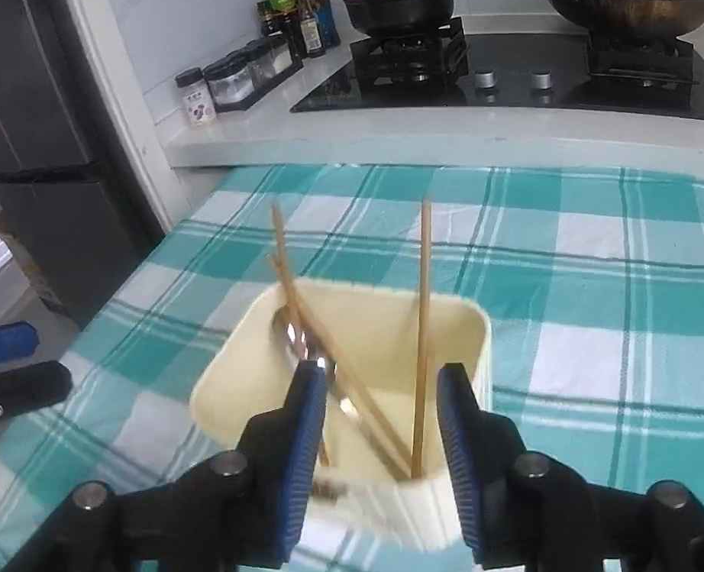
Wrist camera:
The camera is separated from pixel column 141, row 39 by 27.8 inches.
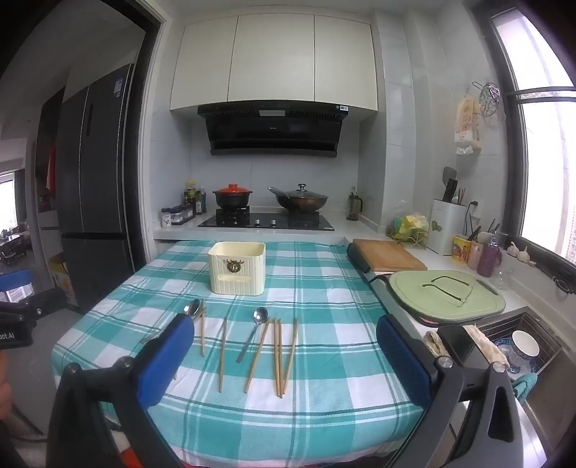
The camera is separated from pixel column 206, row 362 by 14.5 inches.
